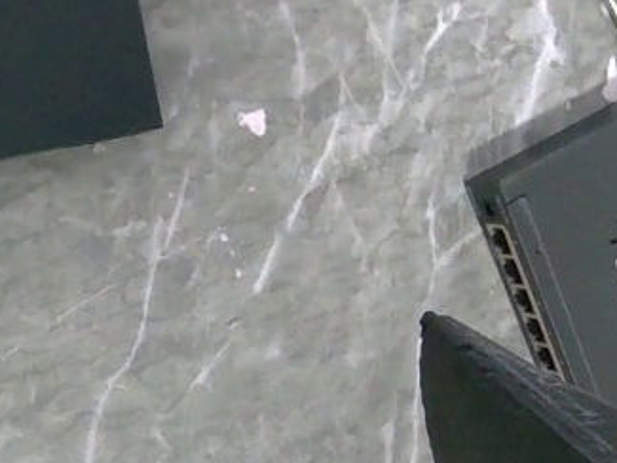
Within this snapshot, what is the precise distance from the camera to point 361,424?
1.174 ft

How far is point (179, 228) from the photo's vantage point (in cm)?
32.3

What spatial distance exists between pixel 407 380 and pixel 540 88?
145 mm

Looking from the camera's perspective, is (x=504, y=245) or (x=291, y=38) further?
(x=504, y=245)

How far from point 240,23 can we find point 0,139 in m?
0.11

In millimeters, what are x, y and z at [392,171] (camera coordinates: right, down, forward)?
(35, -26, 358)

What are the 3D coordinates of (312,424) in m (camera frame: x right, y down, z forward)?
(0.001, 0.081, 0.349)

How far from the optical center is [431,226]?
1.204 ft

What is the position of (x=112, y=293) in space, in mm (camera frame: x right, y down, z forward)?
(-77, 24, 314)

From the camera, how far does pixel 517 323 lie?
386mm

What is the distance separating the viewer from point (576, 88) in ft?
1.29

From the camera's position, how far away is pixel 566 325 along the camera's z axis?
365 mm

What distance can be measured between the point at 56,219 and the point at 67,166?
0.02 metres

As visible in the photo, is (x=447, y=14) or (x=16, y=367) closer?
(x=16, y=367)

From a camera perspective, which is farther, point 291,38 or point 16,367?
point 291,38

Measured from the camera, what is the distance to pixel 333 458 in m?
0.35

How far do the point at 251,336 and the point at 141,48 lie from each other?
0.12m

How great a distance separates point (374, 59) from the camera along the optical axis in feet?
1.16

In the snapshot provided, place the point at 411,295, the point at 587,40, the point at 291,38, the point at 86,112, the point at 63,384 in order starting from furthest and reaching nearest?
1. the point at 587,40
2. the point at 411,295
3. the point at 291,38
4. the point at 63,384
5. the point at 86,112

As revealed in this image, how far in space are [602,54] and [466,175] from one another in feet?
0.30

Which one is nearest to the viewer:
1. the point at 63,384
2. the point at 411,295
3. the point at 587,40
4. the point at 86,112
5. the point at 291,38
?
the point at 86,112

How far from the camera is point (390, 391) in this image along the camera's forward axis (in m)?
0.36
